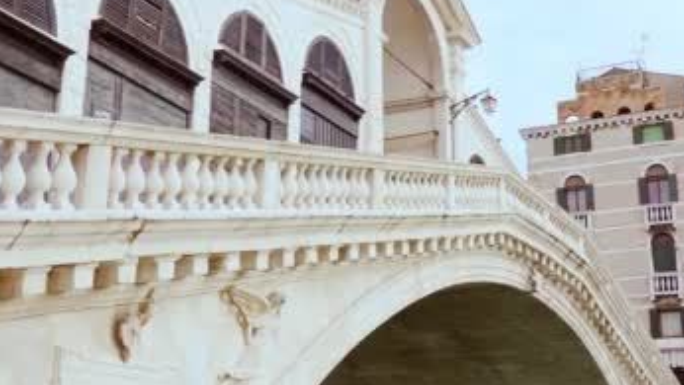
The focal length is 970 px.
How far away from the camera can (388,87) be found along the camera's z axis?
16.9 meters

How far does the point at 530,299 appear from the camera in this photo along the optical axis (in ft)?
50.2

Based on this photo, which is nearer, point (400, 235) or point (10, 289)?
point (10, 289)

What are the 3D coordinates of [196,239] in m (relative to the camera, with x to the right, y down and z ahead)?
(-0.98, 0.32, 6.61)

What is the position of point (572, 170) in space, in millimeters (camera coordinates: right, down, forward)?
(7753, -732, 32494)

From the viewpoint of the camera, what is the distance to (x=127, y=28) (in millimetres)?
9086

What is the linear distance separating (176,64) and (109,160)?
396 centimetres

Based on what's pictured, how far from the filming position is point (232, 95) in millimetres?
10723

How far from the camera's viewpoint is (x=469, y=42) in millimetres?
17370

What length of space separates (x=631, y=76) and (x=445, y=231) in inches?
1009

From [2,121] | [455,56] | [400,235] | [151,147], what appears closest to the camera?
[2,121]

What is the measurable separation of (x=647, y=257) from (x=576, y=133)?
16.1 ft

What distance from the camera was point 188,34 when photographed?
33.0 ft

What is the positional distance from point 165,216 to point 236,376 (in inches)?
66.8

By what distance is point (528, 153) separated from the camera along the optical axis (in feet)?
109

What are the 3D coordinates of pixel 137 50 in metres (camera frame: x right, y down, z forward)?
(-1.91, -1.33, 9.10)

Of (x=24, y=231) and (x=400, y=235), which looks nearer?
(x=24, y=231)

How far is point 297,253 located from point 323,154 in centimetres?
92

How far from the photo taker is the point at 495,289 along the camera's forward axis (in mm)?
14498

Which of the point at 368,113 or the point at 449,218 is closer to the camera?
the point at 449,218

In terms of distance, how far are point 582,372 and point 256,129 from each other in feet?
33.3

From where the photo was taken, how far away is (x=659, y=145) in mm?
31207

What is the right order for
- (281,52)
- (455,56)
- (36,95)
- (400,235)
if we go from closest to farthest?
(36,95), (400,235), (281,52), (455,56)
